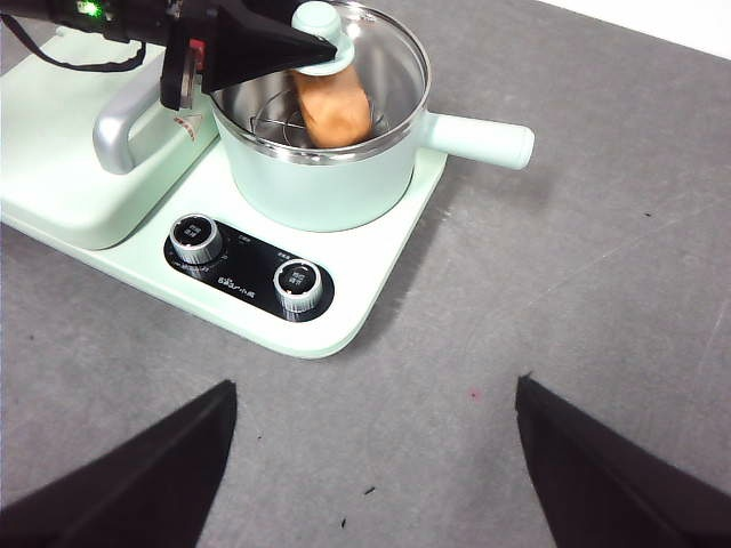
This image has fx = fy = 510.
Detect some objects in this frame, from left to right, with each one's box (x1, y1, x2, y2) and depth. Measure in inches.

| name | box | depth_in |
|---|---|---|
| mint green pot | [212, 2, 535, 232] | 13.5 |
| brown food item | [292, 65, 371, 148] | 14.2 |

